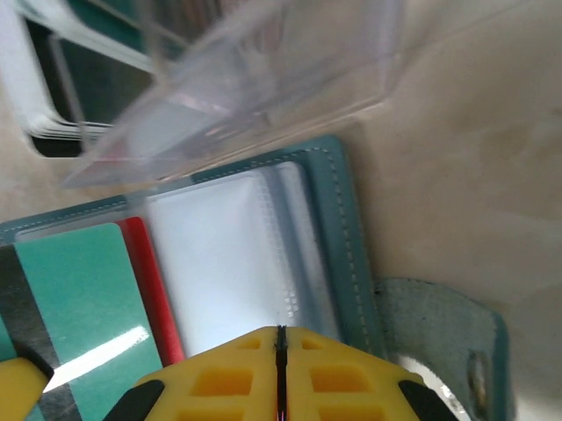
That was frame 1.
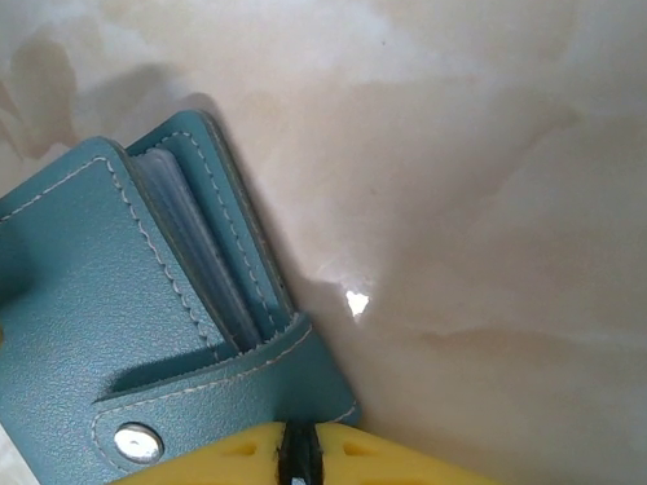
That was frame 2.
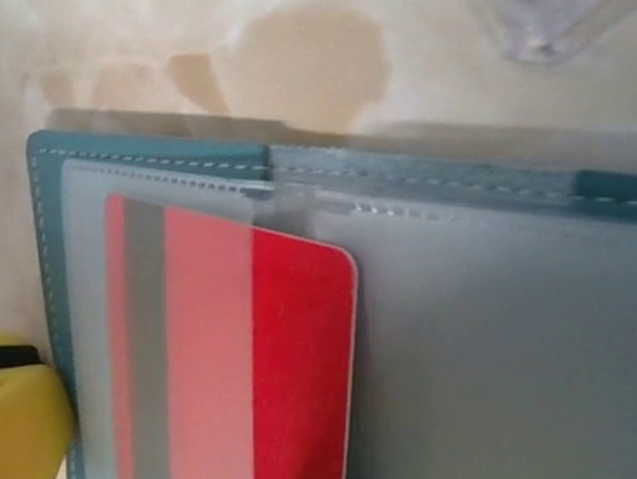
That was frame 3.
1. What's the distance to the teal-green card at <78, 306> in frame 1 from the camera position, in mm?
125 mm
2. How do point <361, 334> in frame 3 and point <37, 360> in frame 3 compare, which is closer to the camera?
Point <361, 334> in frame 3
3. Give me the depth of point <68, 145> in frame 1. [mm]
72 mm
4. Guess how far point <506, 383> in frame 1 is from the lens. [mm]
82 mm
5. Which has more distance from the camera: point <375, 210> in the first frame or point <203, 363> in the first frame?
Point <375, 210> in the first frame
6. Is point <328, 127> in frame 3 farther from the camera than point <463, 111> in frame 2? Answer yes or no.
Yes
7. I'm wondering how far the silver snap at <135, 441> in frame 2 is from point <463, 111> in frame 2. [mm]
84 mm
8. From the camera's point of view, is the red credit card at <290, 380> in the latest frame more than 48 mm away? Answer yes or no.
Yes
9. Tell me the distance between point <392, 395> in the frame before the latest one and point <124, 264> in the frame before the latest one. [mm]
52 mm
